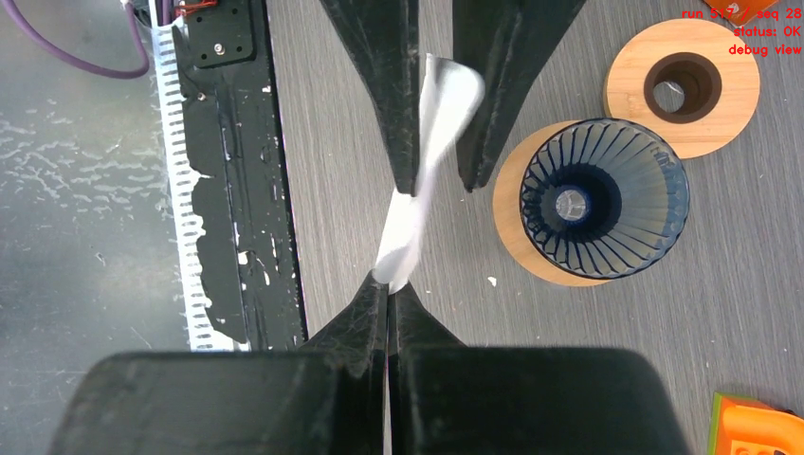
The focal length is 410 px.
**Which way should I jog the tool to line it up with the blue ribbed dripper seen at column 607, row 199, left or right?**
Right

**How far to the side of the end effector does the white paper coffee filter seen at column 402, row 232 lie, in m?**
Right 0.005m

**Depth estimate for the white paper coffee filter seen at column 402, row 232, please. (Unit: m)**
0.127m

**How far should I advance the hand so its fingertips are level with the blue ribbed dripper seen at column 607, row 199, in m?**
0.123m

